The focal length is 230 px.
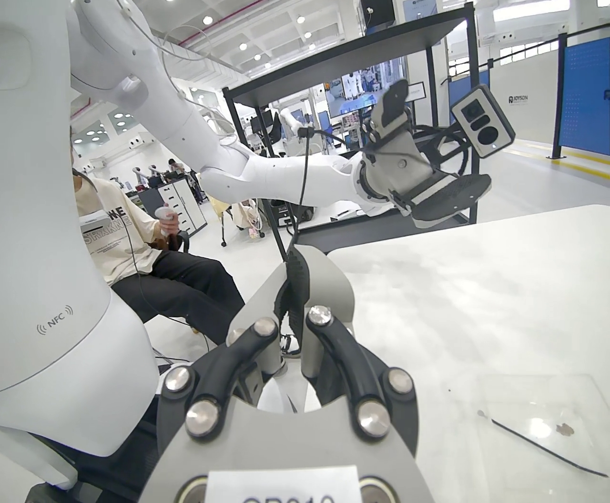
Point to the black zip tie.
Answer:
(306, 162)

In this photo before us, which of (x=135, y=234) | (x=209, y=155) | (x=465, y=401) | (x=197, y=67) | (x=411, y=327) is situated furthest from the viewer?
(x=197, y=67)

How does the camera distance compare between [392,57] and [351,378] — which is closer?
[351,378]

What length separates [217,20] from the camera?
120.75 inches

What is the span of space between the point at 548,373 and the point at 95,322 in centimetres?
51.0

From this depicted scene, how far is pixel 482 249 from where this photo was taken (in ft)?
1.330

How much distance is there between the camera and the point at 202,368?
7.1 cm

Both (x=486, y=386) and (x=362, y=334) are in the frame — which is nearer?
(x=486, y=386)

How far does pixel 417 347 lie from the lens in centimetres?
28.3

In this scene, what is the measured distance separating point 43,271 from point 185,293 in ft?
2.088

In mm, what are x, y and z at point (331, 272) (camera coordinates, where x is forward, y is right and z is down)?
(88, 12, 13)

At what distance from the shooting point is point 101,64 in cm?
28.9

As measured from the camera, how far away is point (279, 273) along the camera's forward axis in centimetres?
11.1

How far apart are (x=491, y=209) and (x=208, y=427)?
6.459 ft

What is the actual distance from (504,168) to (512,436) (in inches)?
101.62

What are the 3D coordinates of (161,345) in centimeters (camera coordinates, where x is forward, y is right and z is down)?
(124.2, -74.0, 57.8)

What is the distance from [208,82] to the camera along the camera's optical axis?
409.0cm

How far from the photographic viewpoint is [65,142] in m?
0.247
